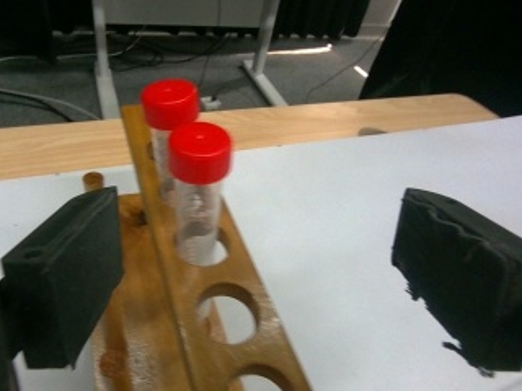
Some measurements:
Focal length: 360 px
Q1. Which half of the photo would you search to find the part of the wooden test-tube rack at pixel column 165, row 354, right or left?
(A) left
(B) right
A1. (A)

Q2. If the robot was trying to centre the wooden test-tube rack at pixel column 165, row 354, did its aim overshoot to the right?
(A) no
(B) yes
A2. (B)

